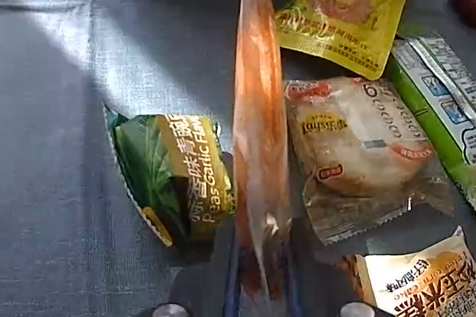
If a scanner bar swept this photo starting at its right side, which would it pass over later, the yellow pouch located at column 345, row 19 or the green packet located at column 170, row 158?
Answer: the green packet
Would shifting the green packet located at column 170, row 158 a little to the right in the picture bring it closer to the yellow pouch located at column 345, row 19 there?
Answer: yes
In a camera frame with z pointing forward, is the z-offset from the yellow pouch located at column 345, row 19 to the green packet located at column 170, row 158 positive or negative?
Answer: negative
